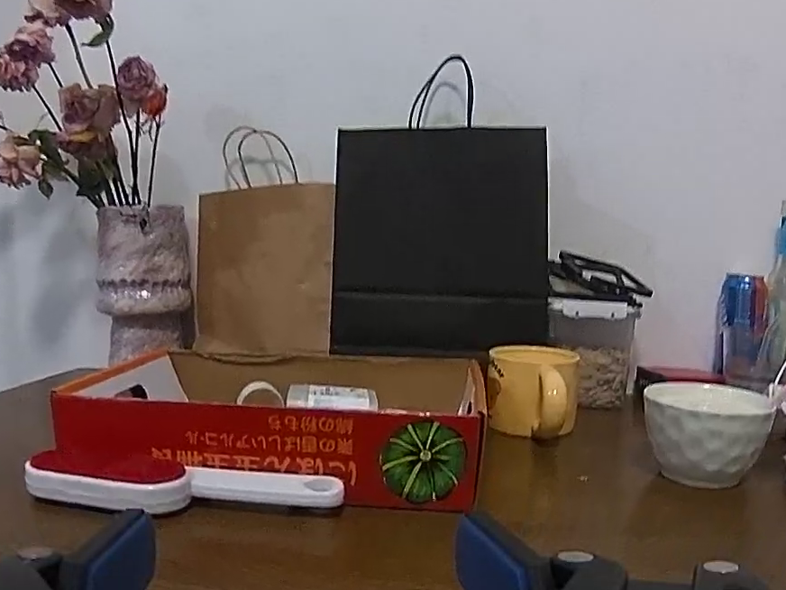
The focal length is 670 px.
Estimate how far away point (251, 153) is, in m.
0.913
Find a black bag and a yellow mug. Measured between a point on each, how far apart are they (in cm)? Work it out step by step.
Black bag: pixel (438, 269), depth ≈ 76.1 cm
Yellow mug: pixel (528, 382), depth ≈ 62.1 cm
Difference in the image plane ≈ 14.1 cm
Depth difference = 76.1 − 62.1 = 14.0 cm
Straight-line distance = √(difference in the image plane² + depth difference²) = √(14.1² + 14.0²) = 19.9 cm
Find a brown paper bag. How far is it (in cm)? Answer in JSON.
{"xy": [262, 240], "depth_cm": 87.3}
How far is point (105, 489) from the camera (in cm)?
43.9
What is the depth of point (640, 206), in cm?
78.0
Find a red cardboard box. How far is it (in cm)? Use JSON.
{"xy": [413, 452], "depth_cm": 44.7}
